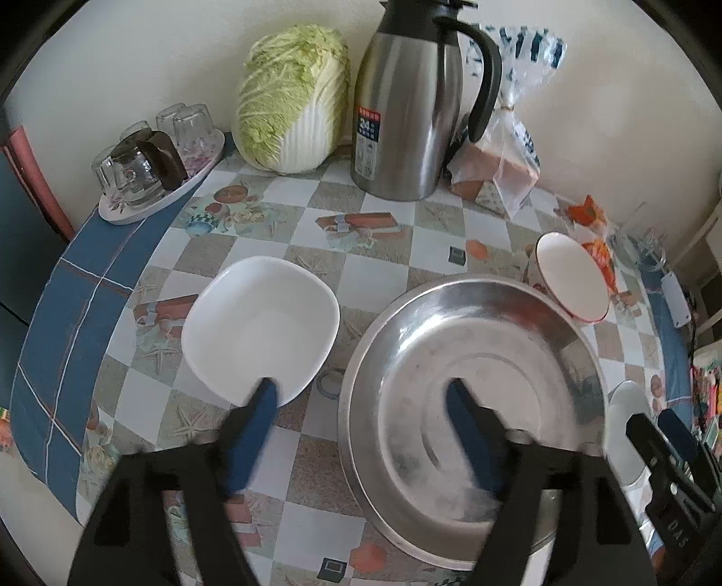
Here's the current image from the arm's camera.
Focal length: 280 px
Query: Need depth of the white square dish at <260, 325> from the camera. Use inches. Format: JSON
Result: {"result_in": 9.6}
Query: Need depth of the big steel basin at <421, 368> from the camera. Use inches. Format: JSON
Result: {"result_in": 8.4}
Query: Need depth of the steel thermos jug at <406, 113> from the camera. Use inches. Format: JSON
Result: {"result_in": 9.5}
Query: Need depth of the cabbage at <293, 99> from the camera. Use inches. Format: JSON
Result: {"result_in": 9.1}
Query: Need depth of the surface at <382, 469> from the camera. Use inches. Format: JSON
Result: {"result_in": 6.8}
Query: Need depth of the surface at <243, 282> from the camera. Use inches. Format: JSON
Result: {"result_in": 8.4}
